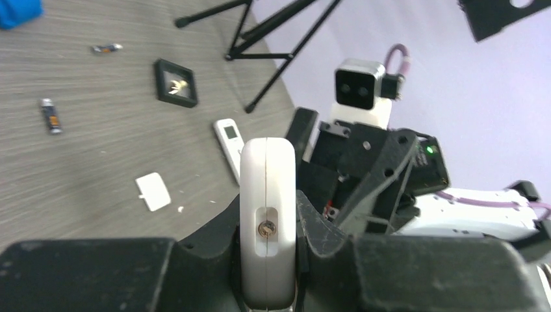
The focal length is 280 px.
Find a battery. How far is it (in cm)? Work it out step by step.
Pixel: (47, 105)
Edges: (45, 99), (56, 134)
Span in the image = √((56 − 45)² + (134 − 99)²) = 37 px
True span ≈ 4.4 cm
Distance = focal length × true span / span in the image = 280 × 4.4 / 37 = 33.3 cm
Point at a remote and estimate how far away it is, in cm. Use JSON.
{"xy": [228, 134], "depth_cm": 53.4}
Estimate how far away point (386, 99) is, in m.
0.271
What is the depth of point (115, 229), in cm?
34.0
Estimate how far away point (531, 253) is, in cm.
39.5
